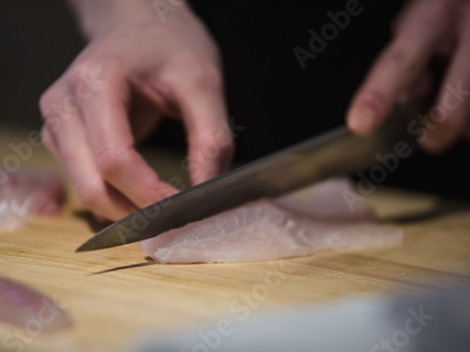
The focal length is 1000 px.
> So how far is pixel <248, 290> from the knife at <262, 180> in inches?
4.3 in.
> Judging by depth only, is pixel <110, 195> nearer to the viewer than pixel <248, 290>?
No.
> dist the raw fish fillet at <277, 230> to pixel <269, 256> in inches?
0.7 in.
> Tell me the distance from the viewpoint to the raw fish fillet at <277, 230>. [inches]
21.3 in.
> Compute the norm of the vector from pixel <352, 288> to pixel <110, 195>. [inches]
5.8 in.
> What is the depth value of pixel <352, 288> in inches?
19.3 in.
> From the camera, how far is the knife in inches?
22.4 in.
